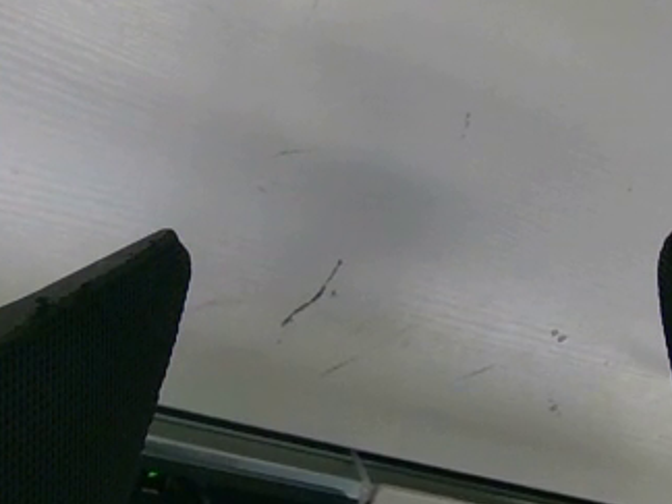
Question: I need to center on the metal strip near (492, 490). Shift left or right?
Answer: right

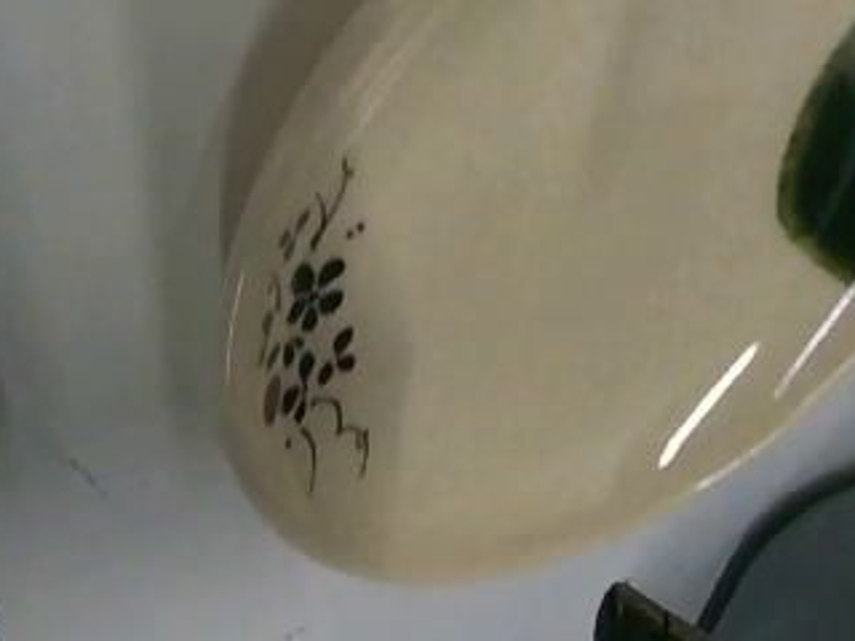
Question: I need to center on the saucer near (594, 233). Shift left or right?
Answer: right

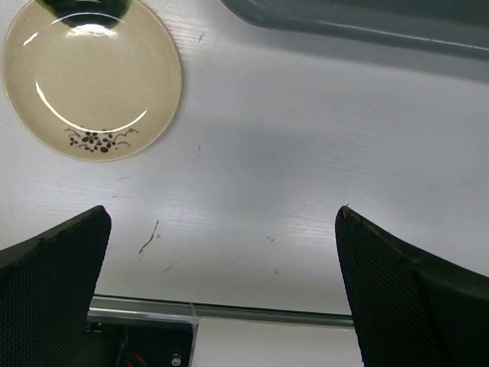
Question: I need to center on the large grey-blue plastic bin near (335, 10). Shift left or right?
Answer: right

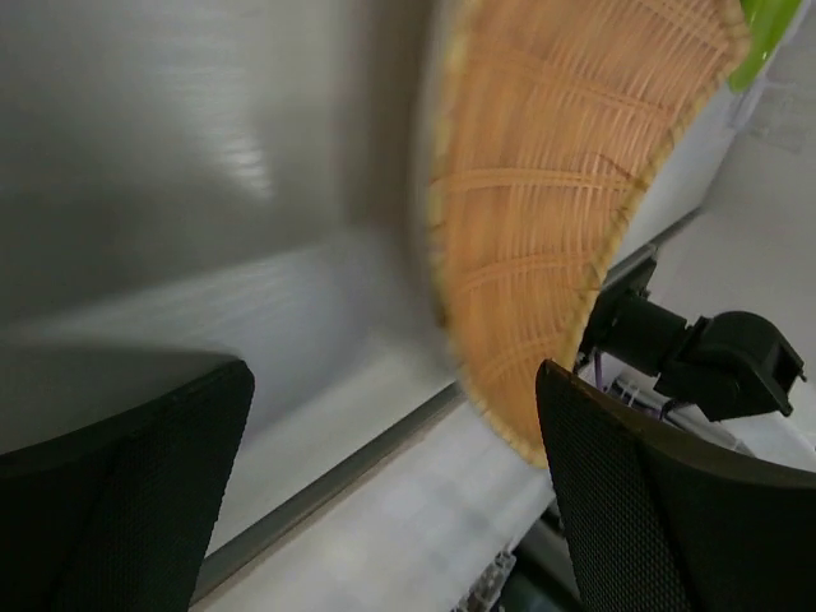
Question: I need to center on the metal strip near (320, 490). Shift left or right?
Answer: left

